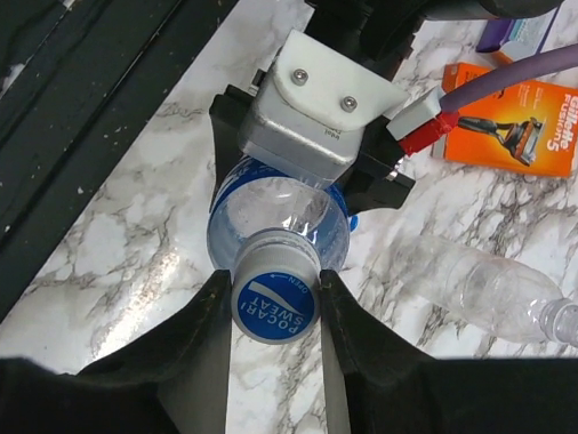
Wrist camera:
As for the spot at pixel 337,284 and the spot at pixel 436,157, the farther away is the spot at pixel 436,157.
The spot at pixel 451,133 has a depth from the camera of 18.1 inches.
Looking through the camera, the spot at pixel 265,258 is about 5.4 inches away.
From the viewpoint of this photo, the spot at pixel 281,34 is 16.4 inches away.
